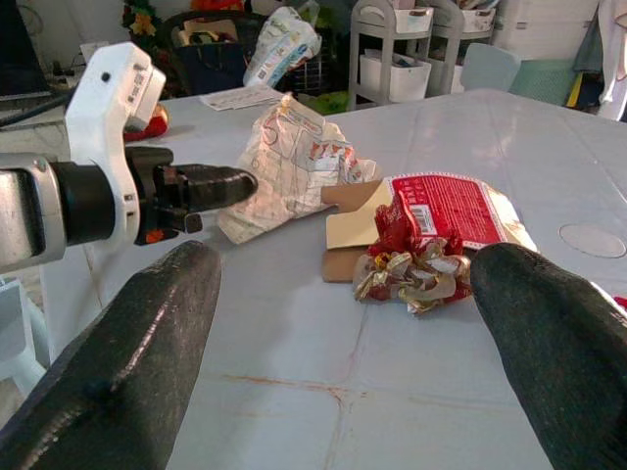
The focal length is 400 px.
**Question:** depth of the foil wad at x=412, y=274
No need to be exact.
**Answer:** About 240 millimetres.

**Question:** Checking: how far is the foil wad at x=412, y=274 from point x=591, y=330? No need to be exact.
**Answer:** Best guess: 175 millimetres.

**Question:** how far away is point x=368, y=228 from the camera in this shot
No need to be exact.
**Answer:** Somewhere near 296 millimetres.

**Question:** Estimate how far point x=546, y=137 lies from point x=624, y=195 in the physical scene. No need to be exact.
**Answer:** Just about 173 millimetres.

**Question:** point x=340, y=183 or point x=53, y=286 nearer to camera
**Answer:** I'd say point x=53, y=286.

